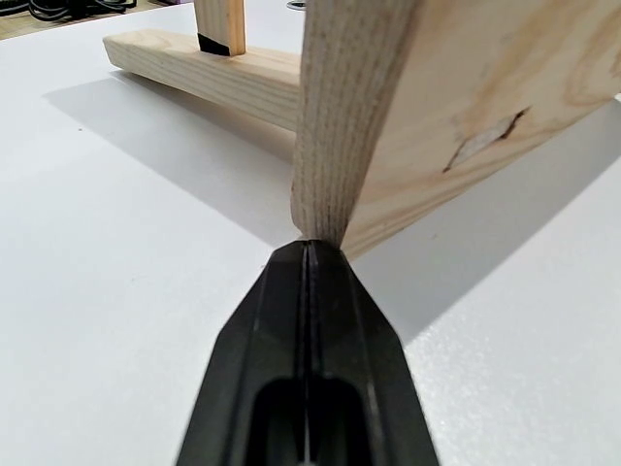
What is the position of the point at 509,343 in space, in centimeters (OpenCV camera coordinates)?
(7.2, 3.7, 10.5)

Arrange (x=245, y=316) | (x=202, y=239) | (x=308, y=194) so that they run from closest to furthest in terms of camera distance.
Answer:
(x=245, y=316) → (x=308, y=194) → (x=202, y=239)

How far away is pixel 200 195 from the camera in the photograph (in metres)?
0.153

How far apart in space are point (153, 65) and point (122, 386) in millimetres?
189

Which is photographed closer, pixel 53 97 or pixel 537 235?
pixel 537 235

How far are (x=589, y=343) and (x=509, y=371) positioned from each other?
37 millimetres

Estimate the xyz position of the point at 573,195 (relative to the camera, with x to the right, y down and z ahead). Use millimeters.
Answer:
(146, -25, 162)

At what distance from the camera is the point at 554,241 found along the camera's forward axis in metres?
0.139

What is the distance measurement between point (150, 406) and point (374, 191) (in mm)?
92

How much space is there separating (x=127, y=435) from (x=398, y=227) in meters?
0.116

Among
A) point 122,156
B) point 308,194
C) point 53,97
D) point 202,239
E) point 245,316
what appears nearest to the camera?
point 245,316

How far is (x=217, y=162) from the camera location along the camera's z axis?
0.173m

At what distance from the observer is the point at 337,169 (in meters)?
0.075

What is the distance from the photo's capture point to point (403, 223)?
0.124 metres

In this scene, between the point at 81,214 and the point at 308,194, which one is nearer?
the point at 308,194

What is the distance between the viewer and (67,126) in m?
0.190

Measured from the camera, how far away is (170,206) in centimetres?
14.6

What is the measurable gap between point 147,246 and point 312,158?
9.1cm

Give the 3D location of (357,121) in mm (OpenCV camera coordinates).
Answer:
(11, -27, 66)

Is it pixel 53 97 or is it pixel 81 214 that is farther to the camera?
pixel 53 97

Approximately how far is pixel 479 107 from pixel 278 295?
79 mm

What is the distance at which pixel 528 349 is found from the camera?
0.104 metres

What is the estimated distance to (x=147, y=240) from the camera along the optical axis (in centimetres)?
13.1
